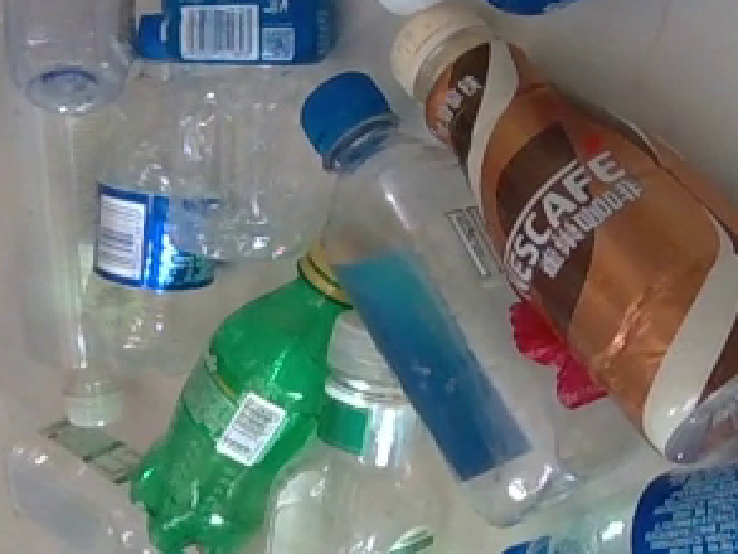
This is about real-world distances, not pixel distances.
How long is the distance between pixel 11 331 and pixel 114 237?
239 millimetres

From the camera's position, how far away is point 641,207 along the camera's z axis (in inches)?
10.52

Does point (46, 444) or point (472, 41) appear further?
point (46, 444)

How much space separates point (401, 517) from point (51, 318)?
0.218 meters

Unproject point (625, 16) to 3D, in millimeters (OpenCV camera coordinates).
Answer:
(76, -77, 318)

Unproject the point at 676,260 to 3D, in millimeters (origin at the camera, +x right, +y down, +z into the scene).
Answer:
(76, -3, 258)

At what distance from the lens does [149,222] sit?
42.1cm

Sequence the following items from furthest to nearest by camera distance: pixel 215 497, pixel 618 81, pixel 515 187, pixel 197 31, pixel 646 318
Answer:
pixel 215 497 → pixel 197 31 → pixel 618 81 → pixel 515 187 → pixel 646 318

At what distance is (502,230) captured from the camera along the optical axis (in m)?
0.296

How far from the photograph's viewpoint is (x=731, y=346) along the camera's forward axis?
24.9cm

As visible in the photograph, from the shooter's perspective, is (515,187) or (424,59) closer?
(515,187)

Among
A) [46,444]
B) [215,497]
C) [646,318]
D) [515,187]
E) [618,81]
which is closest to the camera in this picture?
[646,318]

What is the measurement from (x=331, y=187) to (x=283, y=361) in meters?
0.069

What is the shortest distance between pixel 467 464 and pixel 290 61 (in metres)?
0.157

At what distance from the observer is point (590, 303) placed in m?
0.271

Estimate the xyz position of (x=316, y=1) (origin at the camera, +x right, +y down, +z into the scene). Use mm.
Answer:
(-20, -98, 369)

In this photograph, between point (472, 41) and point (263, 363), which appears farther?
point (263, 363)

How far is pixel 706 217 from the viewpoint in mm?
265

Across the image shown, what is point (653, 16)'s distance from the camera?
1.027 feet

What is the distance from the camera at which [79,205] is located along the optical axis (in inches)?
18.32

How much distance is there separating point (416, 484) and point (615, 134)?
15.3cm

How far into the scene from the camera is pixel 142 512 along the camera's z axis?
1.516 ft

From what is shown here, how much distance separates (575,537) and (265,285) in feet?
0.610
